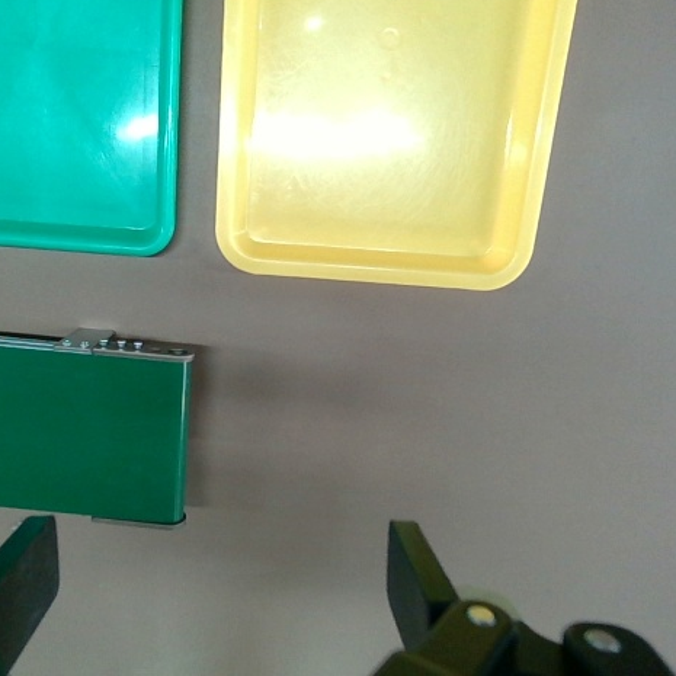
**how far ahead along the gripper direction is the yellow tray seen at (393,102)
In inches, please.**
12.9

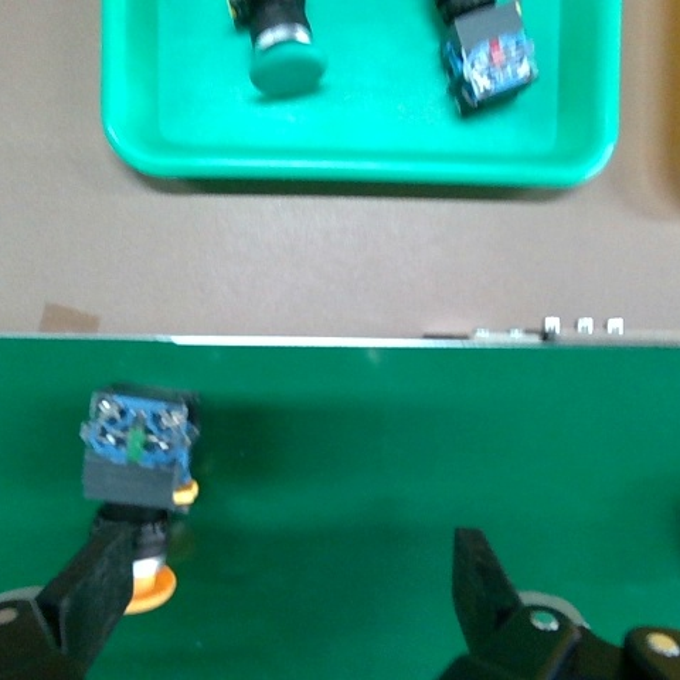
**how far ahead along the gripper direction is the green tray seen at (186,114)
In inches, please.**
5.5

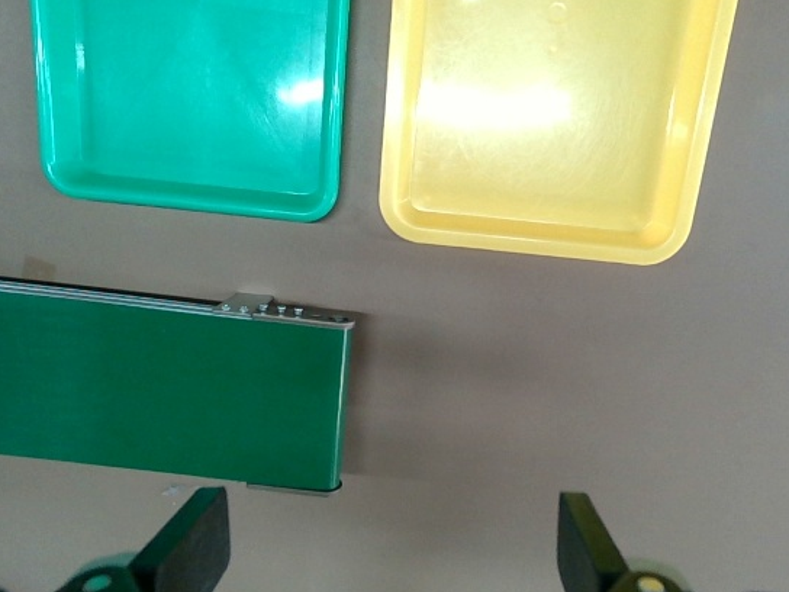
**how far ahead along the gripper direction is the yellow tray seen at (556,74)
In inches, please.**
13.1

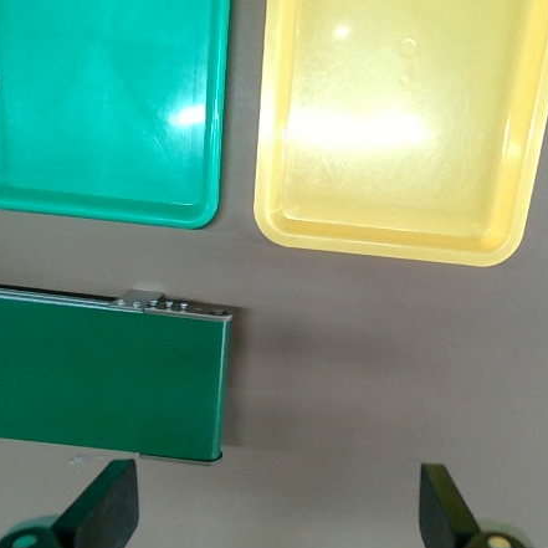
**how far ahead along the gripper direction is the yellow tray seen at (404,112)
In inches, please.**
12.9

